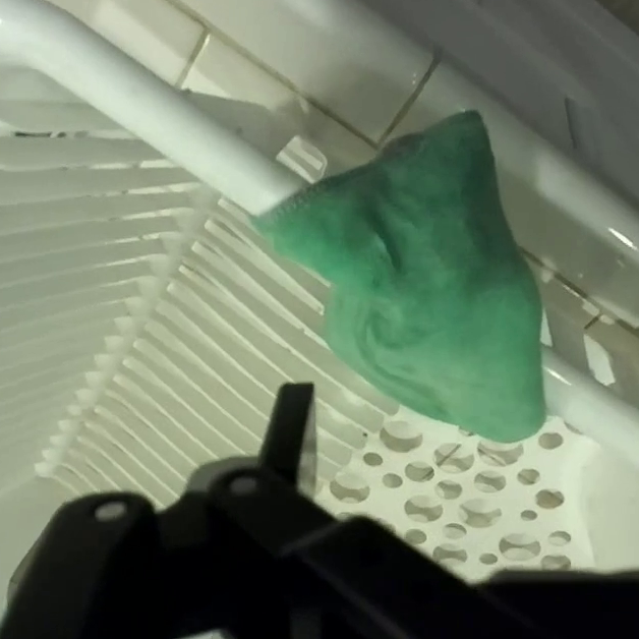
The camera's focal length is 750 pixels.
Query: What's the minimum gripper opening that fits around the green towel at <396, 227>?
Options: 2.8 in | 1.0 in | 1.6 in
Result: 2.8 in
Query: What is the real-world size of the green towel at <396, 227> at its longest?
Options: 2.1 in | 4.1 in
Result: 4.1 in
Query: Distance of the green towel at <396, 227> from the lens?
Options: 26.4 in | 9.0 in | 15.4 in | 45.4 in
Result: 9.0 in
